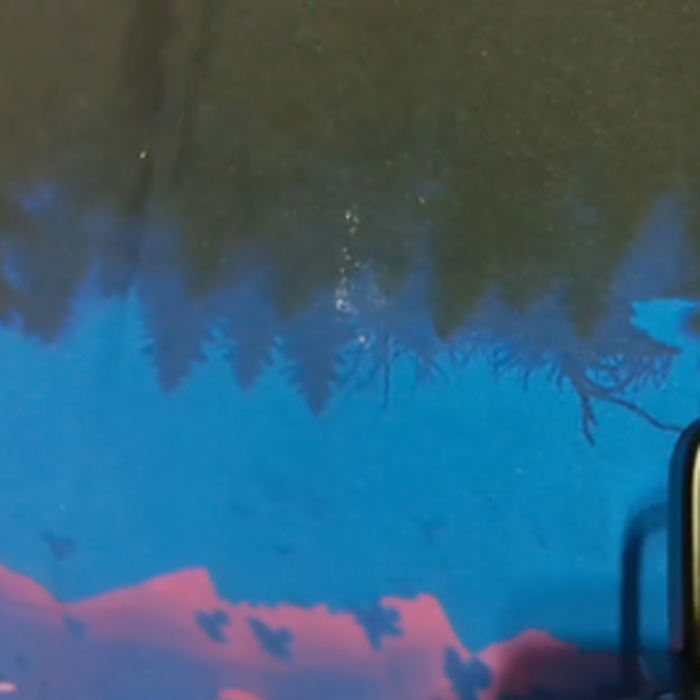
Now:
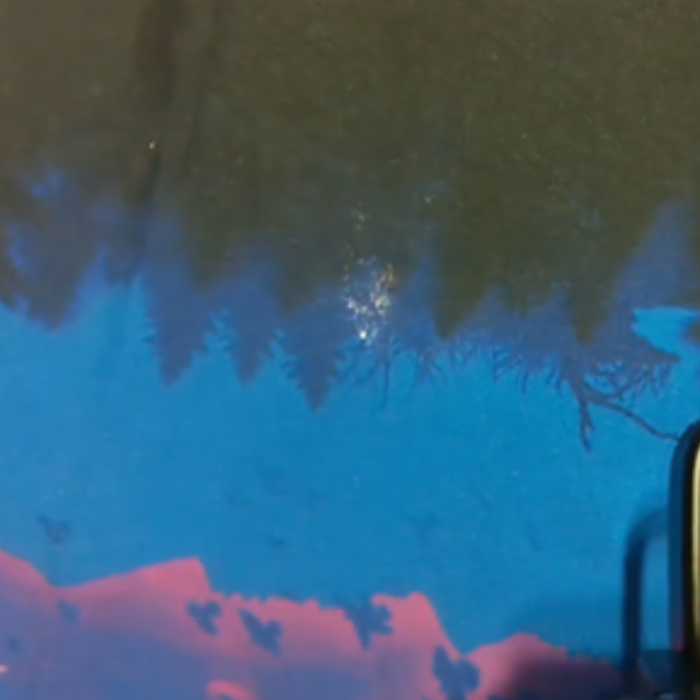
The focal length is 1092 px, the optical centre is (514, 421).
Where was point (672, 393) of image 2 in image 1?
[673, 385]
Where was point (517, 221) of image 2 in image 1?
[512, 218]
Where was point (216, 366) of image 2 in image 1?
[215, 375]
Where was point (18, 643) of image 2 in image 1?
[26, 660]
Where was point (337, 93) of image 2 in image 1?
[327, 95]
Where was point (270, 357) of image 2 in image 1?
[269, 363]
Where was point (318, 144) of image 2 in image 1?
[310, 147]
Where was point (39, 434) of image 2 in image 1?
[40, 450]
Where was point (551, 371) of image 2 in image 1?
[551, 368]
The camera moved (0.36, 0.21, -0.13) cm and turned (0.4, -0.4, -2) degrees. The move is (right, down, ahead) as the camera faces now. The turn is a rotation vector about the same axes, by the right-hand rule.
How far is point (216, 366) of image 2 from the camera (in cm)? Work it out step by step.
In image 1: (215, 375)
Lens distortion: small
Without the rotation = (215, 375) rotated by (-0.4, 0.4, 2) degrees = (225, 372)
Shift in x = 225 - 216 = 9 px, too small to triangulate
Depth by eye ~ 36.8 cm
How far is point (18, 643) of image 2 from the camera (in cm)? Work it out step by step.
In image 1: (26, 660)
Lens distortion: small
Without the rotation = (26, 660) rotated by (-0.4, 0.4, 2) degrees = (26, 650)
Shift in x = 26 - 18 = 8 px, too small to triangulate
Depth by eye ~ 36.2 cm
